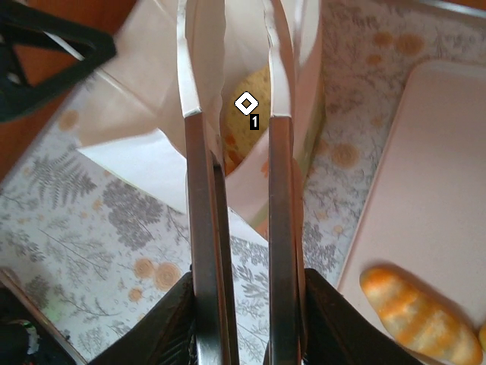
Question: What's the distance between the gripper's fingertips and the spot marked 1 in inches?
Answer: The spot marked 1 is 9.8 inches away.

